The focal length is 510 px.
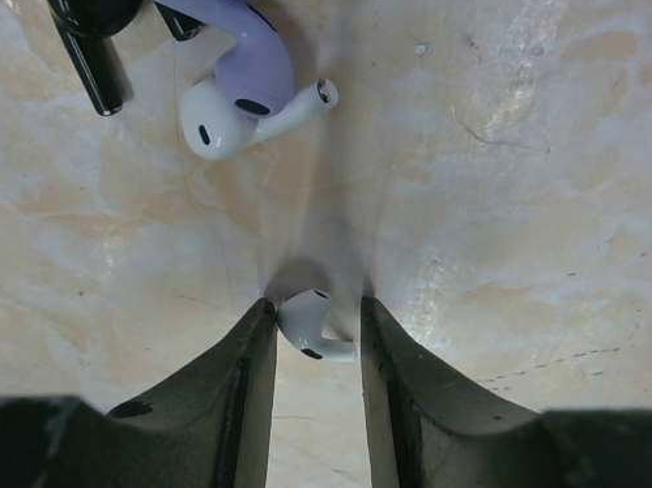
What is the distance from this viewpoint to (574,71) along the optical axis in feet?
0.348

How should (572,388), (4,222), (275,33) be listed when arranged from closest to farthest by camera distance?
1. (275,33)
2. (4,222)
3. (572,388)

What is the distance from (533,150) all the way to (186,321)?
108 mm

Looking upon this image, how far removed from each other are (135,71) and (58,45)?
0.63 inches

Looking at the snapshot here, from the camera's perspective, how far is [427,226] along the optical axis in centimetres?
13.2

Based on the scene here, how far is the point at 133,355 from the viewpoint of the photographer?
166mm

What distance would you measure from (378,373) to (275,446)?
0.412 ft

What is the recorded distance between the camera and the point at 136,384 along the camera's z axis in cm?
17.6

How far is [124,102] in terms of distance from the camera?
0.366 feet

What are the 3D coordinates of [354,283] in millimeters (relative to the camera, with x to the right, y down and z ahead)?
(8, 11, 145)

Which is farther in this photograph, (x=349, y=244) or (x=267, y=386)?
(x=349, y=244)

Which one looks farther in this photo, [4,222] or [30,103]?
[4,222]

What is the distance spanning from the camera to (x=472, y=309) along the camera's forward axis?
0.494ft

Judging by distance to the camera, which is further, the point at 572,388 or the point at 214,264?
the point at 572,388

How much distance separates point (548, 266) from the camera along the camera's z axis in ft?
0.459

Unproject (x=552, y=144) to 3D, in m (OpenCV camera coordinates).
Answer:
(0.051, -0.023, 0.117)

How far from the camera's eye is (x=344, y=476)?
21.5cm

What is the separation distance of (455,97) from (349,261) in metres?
0.051

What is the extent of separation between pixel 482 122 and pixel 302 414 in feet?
0.402

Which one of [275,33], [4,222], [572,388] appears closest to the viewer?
[275,33]

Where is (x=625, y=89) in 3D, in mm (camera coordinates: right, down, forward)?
(63, -33, 108)

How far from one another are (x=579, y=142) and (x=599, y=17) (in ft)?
0.090

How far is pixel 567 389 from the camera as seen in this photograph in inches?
6.85
